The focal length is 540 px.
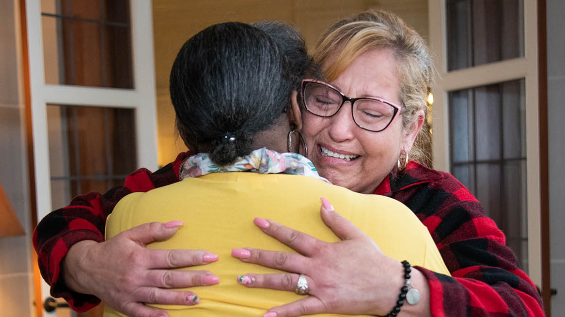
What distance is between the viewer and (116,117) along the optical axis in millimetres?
3109

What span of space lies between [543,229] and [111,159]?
2385 mm

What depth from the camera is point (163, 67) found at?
258 inches

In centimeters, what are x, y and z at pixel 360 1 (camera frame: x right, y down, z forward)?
(83, -167, 576)

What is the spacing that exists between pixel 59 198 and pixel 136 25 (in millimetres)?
1054

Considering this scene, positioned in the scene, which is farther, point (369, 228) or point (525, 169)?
point (525, 169)

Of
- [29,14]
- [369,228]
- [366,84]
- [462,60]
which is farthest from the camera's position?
[462,60]

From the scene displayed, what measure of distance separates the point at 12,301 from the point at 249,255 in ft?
8.09

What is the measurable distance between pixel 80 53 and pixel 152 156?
2.30 feet

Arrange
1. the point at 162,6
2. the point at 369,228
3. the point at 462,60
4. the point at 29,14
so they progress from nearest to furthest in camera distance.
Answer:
the point at 369,228 < the point at 29,14 < the point at 462,60 < the point at 162,6

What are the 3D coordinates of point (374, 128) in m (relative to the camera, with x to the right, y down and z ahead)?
(0.25, -0.08, 1.44)

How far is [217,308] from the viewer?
82cm

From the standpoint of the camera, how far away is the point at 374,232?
0.87 metres

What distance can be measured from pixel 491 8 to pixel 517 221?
122cm

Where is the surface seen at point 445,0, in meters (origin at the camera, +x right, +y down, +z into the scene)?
(0.99, -0.96, 3.28)

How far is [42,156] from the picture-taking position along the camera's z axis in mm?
2733

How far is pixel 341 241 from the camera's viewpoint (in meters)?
0.85

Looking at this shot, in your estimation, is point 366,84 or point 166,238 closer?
point 166,238

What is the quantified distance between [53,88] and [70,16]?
47cm

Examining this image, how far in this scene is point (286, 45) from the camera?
1078 mm

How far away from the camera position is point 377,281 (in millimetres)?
863

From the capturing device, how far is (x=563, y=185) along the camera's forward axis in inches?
108

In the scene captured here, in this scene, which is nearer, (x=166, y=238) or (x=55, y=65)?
(x=166, y=238)
